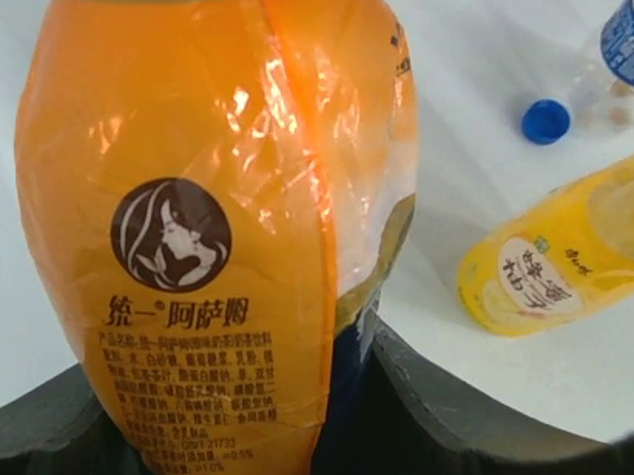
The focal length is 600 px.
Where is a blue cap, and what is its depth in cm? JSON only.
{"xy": [545, 121], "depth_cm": 42.5}
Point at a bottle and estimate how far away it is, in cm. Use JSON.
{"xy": [610, 230], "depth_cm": 23.6}
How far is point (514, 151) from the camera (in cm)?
42.8
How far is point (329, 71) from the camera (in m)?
0.076
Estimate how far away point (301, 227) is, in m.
0.074
